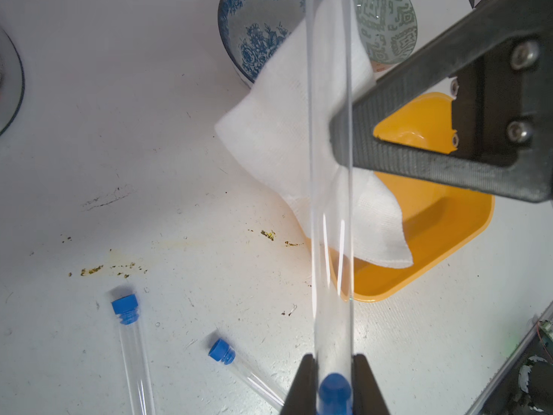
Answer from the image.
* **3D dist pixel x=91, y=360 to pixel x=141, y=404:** 54 millimetres.
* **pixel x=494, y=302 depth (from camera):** 338 millimetres.
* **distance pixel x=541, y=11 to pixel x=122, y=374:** 321 millimetres.
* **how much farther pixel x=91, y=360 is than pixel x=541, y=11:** 170 millimetres.
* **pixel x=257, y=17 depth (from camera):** 281 millimetres.
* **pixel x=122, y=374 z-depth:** 232 millimetres.
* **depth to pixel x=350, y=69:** 81 millimetres.
